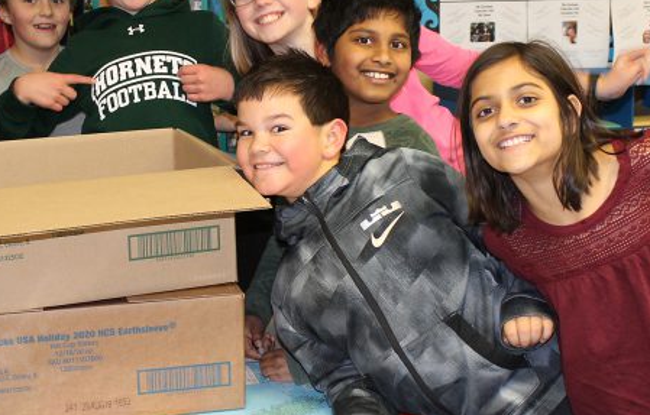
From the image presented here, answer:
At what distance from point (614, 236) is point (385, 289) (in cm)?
35

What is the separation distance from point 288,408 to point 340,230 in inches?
10.4

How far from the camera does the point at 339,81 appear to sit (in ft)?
5.60

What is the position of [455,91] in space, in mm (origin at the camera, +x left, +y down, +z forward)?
(-353, -314, 2942)

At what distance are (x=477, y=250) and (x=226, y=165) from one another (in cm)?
40

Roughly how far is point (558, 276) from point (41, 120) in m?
1.06

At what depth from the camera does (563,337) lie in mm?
1608

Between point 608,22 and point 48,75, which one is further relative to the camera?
point 608,22

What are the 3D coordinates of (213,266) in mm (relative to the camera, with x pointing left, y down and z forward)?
(155, 82, 1502)

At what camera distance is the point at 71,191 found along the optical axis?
145 cm

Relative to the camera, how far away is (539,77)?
1.58 metres

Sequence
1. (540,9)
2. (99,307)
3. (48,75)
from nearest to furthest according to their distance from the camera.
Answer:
1. (99,307)
2. (48,75)
3. (540,9)

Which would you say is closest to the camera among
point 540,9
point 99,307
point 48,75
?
point 99,307

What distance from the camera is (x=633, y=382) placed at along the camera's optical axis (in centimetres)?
162

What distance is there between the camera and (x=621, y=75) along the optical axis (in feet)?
6.28

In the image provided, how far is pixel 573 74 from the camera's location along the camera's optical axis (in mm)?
1615

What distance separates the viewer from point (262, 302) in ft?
6.25

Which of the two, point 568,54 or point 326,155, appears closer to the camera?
point 326,155

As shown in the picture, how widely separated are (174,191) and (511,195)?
0.53m

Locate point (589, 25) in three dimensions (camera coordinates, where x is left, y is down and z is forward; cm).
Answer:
(-81, -56, 331)

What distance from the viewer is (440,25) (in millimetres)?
3169

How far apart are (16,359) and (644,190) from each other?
0.92 m

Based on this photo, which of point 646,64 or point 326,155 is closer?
point 326,155
